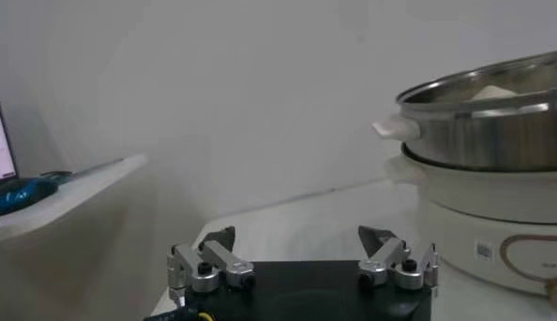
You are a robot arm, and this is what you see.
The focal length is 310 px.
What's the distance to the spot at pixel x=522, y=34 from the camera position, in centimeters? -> 63.6
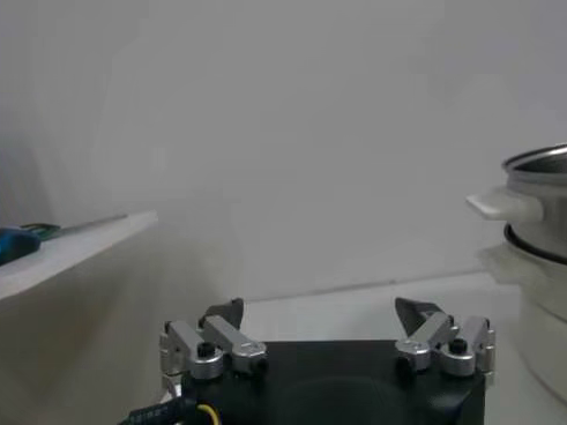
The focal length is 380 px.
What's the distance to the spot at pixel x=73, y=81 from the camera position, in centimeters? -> 69.1
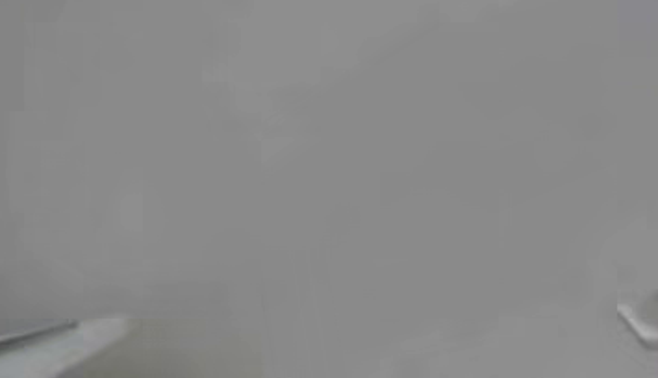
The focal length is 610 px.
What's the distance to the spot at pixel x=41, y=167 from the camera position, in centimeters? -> 72.5
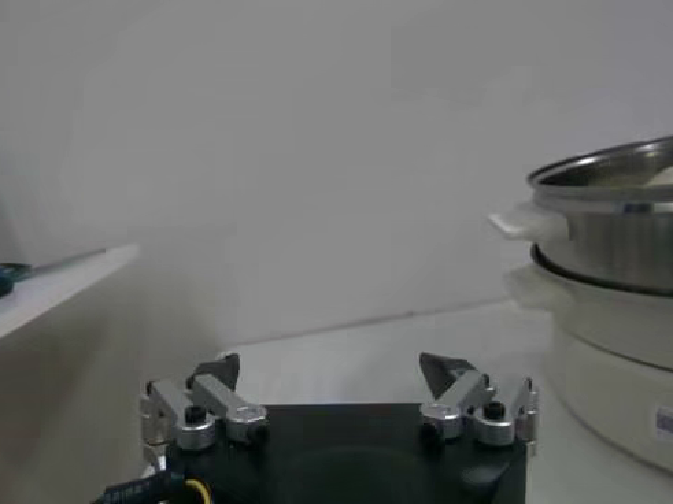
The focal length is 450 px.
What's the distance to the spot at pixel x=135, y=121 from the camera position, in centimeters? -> 66.8
